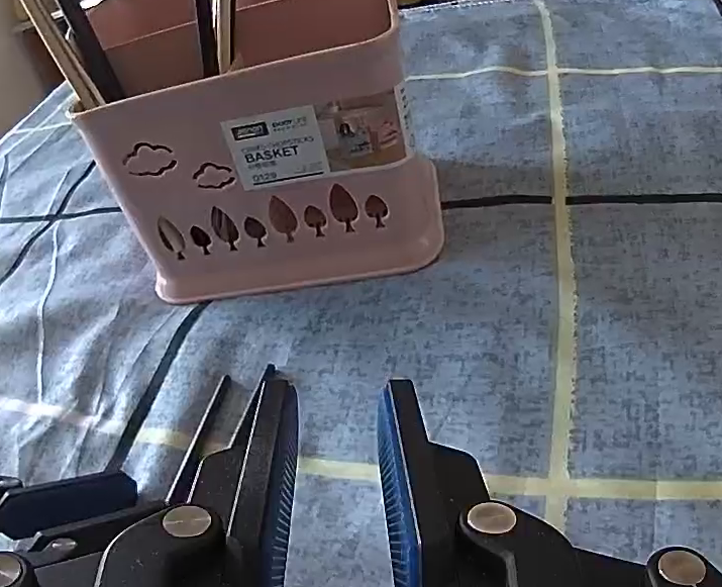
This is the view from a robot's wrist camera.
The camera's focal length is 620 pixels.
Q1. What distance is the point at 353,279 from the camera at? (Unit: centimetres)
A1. 28.2

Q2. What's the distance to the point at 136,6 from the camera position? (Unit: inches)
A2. 11.1

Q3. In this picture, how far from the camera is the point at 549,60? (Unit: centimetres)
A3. 40.4

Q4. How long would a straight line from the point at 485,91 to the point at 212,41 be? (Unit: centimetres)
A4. 20.6

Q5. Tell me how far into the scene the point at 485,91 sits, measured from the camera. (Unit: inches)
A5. 15.2

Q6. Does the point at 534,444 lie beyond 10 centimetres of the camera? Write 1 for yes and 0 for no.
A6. 1

